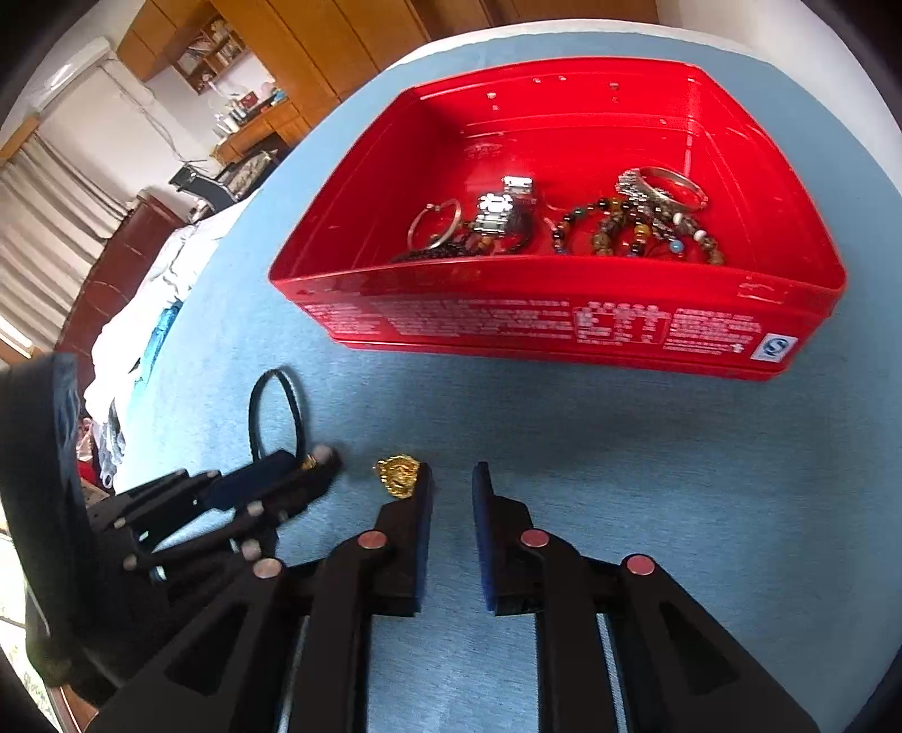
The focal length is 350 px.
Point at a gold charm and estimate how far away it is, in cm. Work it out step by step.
Position in the image: (396, 472)
Edges: (390, 494), (399, 455)
Apparent span = √((399 − 390)² + (494 − 455)²) = 40 px
Physical span ≈ 1.8 cm
Depth = focal length × physical span / apparent span = 350 × 1.8 / 40 = 15.8 cm
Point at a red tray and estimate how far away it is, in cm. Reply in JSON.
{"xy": [565, 123], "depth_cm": 21.7}
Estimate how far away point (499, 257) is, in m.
0.098
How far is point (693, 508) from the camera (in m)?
0.103
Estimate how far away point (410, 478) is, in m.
0.149
